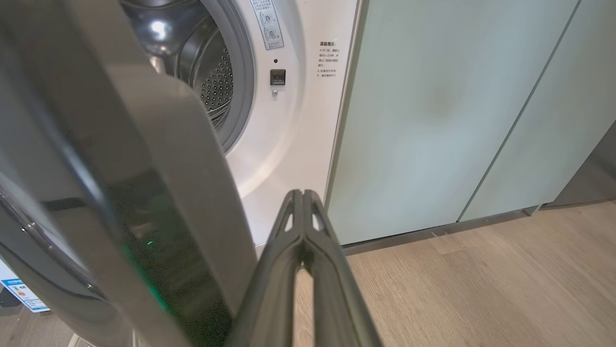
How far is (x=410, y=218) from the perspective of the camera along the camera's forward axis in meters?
0.661

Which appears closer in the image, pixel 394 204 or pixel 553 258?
pixel 394 204

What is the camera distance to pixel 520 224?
0.894 meters

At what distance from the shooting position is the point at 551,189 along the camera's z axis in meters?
0.818

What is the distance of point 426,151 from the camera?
0.525m

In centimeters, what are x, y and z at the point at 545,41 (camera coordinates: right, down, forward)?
(42.1, -23.3, 44.7)

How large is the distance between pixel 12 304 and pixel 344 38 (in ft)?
2.689

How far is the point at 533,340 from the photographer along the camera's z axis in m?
0.586

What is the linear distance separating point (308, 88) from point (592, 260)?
3.381ft

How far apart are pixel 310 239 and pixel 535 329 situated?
81.9 centimetres

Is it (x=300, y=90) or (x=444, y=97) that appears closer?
(x=300, y=90)

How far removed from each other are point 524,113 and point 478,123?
124 mm

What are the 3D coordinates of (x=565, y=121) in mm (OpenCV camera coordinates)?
(617, -124, 616)

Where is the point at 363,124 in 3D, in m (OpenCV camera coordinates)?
(0.092, -0.080, 0.437)

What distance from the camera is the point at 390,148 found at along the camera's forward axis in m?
0.491

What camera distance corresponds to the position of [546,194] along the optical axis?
83.0 cm

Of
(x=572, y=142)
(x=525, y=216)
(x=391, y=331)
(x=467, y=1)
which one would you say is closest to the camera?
(x=467, y=1)

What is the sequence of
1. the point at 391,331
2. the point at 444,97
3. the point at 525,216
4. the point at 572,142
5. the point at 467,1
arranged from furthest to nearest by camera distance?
1. the point at 525,216
2. the point at 572,142
3. the point at 391,331
4. the point at 444,97
5. the point at 467,1

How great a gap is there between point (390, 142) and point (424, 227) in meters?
0.340

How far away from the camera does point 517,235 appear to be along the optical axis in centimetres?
85.1

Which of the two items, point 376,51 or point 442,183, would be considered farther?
point 442,183

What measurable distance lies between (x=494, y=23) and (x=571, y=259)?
2.620 feet

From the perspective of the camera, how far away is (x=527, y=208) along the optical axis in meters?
0.926
